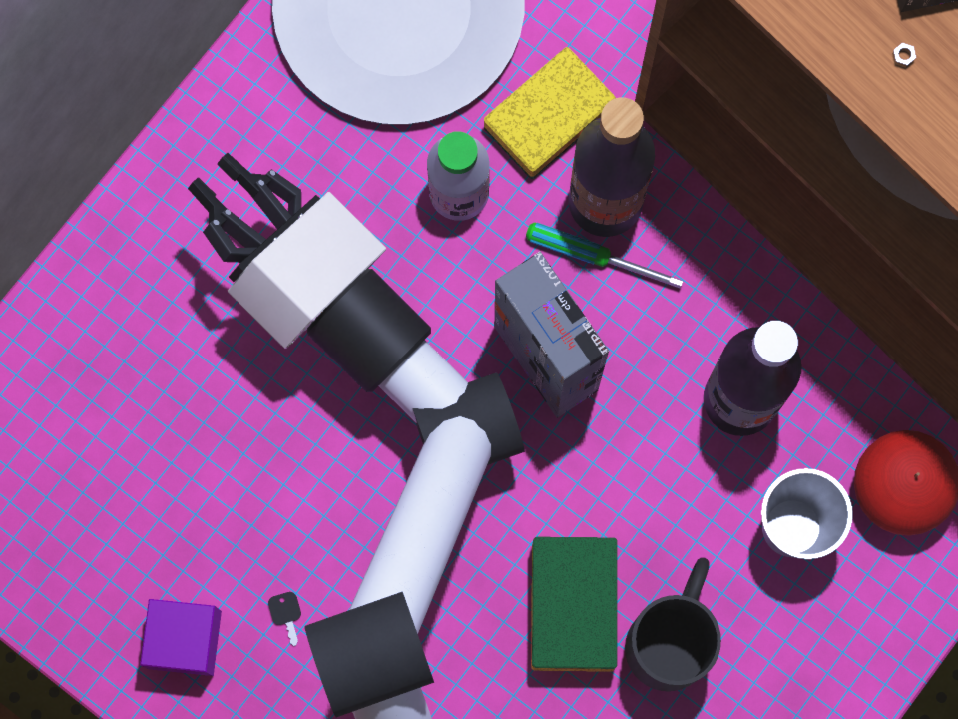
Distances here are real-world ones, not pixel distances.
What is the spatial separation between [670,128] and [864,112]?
1.311ft

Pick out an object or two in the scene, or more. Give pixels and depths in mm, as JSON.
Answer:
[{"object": "box", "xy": [549, 335], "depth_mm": 1722}, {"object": "bottle", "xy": [458, 176], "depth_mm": 1814}]

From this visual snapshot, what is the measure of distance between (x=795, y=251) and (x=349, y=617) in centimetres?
52.8

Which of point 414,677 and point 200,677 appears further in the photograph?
point 200,677

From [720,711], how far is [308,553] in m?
0.34

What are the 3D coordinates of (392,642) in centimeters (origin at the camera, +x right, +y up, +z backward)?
(-5.7, -18.7, -157.0)

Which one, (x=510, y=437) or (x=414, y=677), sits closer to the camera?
(x=414, y=677)

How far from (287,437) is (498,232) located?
0.775 ft

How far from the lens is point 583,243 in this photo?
189.3 cm

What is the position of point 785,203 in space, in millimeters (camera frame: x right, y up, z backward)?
(246, 125, -1906)

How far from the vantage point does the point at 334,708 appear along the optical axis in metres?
1.58

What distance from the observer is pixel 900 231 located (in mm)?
1708

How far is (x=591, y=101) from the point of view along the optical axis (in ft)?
6.25

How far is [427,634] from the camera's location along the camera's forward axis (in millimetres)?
1850

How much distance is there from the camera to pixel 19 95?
2035 mm

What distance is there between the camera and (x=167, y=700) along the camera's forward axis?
184.1 centimetres

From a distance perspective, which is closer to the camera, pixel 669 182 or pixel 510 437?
pixel 510 437

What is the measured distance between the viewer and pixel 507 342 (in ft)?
6.16
